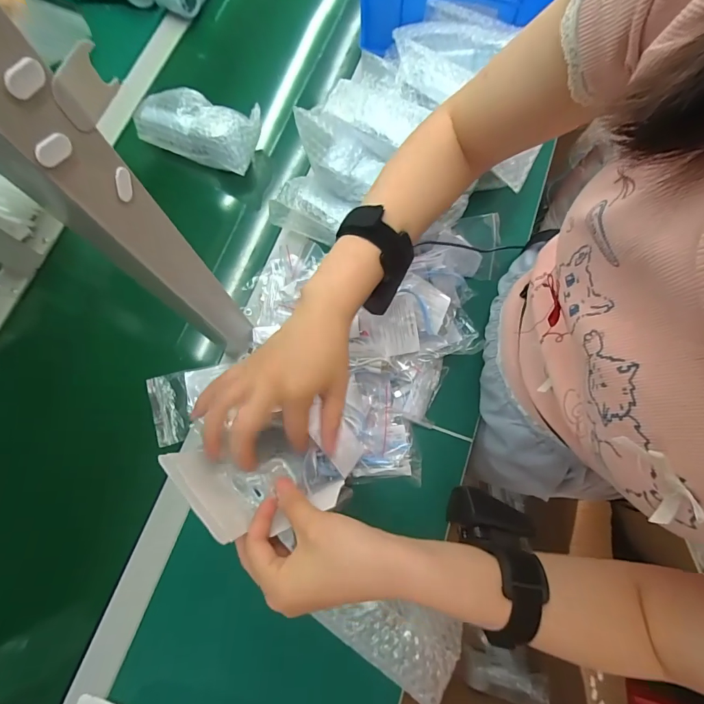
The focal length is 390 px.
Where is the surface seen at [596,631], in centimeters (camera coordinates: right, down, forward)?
(16.2, 18.5, 25.9)

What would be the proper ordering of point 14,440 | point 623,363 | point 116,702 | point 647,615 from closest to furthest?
point 623,363 → point 647,615 → point 116,702 → point 14,440

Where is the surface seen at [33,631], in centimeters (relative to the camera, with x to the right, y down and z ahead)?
(-42.6, 37.4, 52.4)

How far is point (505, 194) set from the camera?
56.8cm

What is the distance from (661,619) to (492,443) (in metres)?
0.23

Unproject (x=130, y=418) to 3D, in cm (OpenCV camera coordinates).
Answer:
(-39.2, 11.7, 69.2)

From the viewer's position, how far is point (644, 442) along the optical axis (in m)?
0.19

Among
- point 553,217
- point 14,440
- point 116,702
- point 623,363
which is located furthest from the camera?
point 553,217

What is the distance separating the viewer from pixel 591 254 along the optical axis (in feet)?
0.71

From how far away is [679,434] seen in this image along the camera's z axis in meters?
0.17

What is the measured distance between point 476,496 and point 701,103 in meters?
0.27

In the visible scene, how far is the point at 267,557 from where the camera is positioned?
25.2 cm

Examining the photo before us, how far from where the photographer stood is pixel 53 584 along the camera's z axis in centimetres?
56.2

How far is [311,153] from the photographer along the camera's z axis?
0.50 metres

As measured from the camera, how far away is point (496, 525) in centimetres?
29.8

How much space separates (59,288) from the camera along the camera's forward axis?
624 millimetres

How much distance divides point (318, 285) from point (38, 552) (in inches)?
23.97

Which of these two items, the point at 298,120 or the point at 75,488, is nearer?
the point at 298,120

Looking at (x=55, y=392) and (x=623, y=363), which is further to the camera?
(x=55, y=392)

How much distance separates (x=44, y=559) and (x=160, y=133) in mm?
641

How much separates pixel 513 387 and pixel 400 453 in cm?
15.4

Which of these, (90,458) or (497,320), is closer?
(497,320)

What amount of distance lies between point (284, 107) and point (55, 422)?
103.5 cm
